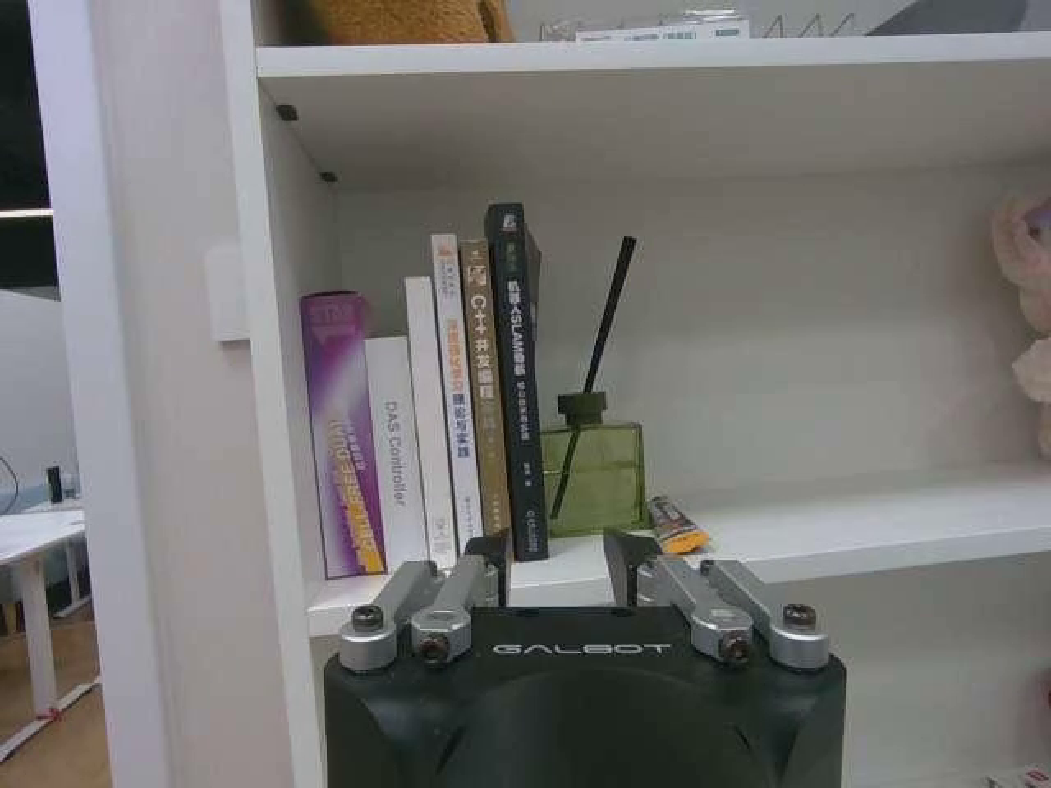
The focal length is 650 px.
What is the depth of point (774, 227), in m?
0.675
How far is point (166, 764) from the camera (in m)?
0.632
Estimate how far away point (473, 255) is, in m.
0.459
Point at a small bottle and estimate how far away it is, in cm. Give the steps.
Pixel: (608, 475)
Edge pixels: (589, 394), (597, 532)
Apparent size = √((597 − 589)² + (532 − 394)²) = 138 px
Physical size ≈ 11.5 cm
Depth = focal length × physical size ÷ apparent size = 650 × 11.5 ÷ 138 = 54.2 cm
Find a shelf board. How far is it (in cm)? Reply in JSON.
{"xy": [874, 524], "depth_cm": 49.7}
